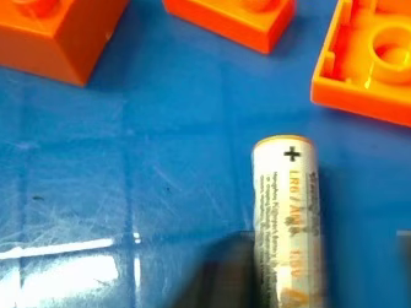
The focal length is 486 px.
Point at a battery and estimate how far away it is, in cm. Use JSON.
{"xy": [293, 269], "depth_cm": 9.4}
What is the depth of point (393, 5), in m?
0.122
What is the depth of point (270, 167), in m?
0.102
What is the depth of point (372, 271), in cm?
10.5
